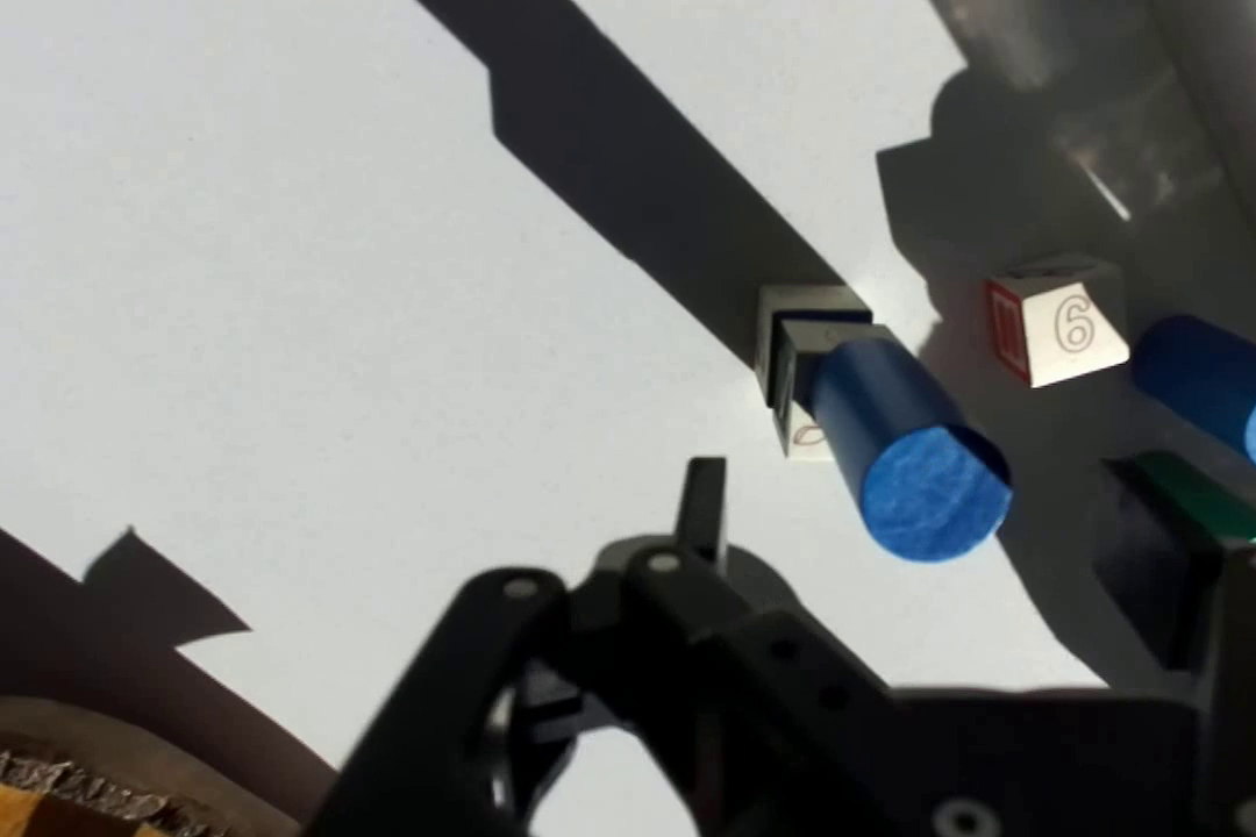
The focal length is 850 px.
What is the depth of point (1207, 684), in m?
0.090
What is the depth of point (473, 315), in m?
0.257
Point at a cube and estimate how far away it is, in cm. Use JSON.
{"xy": [1056, 312], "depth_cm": 24.5}
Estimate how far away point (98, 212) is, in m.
0.235
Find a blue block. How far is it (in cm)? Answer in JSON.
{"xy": [1248, 396], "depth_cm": 23.3}
